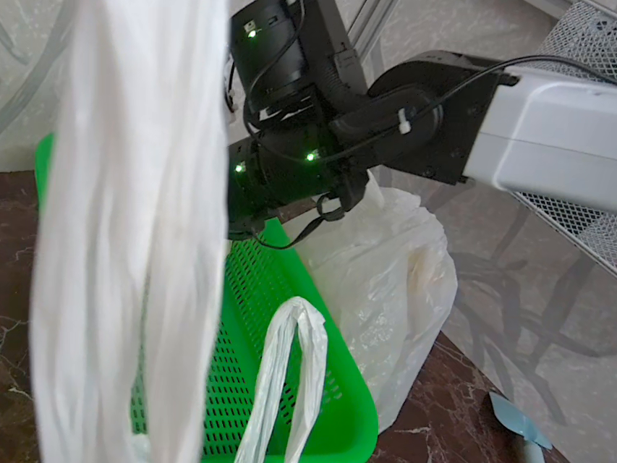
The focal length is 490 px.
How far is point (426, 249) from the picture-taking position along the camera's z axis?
0.517m

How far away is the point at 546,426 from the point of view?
0.796 metres

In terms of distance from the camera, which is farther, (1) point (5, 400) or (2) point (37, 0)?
(2) point (37, 0)

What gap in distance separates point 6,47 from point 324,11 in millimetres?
368

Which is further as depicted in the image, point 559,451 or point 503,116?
point 559,451

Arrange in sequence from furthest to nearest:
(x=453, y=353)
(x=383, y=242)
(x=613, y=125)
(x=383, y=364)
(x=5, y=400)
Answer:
(x=453, y=353), (x=383, y=242), (x=383, y=364), (x=5, y=400), (x=613, y=125)

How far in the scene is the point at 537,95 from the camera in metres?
0.308

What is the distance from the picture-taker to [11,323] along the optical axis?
38.9cm

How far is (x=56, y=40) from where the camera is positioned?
20.83 inches

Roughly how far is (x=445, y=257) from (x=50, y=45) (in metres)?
0.474

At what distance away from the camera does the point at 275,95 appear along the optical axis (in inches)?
13.63

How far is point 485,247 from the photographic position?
32.70 inches

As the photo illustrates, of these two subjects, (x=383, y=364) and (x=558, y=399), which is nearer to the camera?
(x=383, y=364)

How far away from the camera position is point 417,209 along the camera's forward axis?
538mm

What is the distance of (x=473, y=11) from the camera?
821mm

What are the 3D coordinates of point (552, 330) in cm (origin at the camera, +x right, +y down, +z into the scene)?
(32.2, 13.6, 78.7)

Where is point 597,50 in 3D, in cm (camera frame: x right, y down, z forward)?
(29.0, -17.3, 65.7)

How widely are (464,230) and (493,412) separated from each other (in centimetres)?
27.1

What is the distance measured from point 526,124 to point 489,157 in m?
0.022

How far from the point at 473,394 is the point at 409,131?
497 millimetres

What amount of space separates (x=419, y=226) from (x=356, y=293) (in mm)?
92

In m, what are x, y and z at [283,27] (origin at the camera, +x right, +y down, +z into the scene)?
(-0.020, -0.119, 0.334)

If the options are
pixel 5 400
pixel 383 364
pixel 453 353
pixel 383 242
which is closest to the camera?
pixel 5 400
